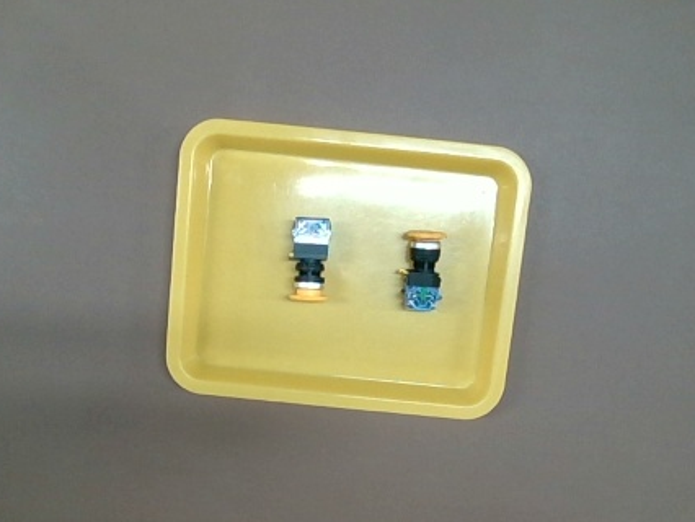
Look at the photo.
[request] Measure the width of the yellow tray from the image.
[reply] Looks like 33.4 cm.
